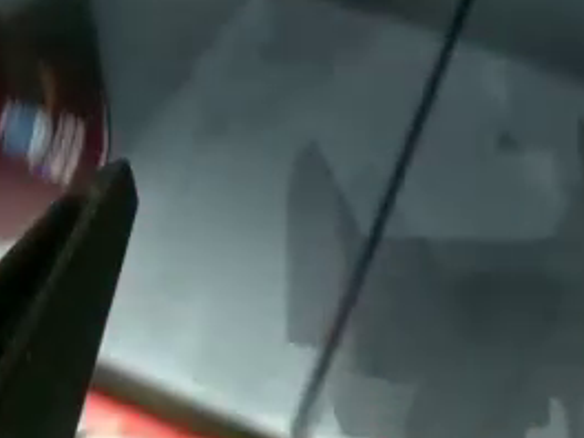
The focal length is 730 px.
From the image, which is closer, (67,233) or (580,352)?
(67,233)

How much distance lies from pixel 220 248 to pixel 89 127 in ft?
0.179

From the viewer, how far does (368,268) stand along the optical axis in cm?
21.4

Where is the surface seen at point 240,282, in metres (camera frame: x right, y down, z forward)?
(-0.014, 0.019, 0.220)

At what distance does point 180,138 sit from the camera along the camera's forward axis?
0.232 meters

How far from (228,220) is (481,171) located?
77 millimetres

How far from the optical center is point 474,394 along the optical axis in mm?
201

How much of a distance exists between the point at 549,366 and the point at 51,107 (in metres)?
0.156

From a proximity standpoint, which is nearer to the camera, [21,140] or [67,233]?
[67,233]

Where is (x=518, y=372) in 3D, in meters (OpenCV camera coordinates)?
(0.065, 0.044, 0.200)

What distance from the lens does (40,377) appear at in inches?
3.61

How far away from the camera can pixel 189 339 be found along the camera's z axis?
21.9cm

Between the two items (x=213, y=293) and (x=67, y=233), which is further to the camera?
(x=213, y=293)

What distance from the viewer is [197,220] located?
226mm

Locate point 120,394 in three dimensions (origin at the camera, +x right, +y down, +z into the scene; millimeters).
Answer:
(-49, 52, 220)

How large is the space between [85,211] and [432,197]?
12.7cm

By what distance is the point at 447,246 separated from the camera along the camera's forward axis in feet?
0.692

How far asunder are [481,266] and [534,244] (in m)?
0.017

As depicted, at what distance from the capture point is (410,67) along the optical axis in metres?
0.224

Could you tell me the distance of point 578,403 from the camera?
19.6cm

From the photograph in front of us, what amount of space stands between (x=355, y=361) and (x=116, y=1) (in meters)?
0.140
